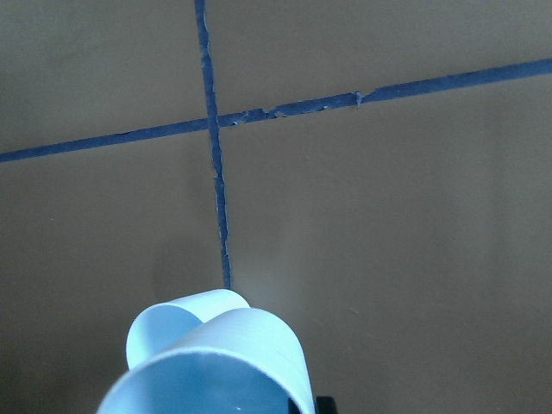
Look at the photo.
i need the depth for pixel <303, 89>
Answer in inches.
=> 12.5in
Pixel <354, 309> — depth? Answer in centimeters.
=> 31.4cm
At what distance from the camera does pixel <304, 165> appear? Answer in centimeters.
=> 32.1cm
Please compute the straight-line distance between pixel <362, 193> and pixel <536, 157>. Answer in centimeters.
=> 11.8cm
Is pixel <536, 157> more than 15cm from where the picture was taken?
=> Yes
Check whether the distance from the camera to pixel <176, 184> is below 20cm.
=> No
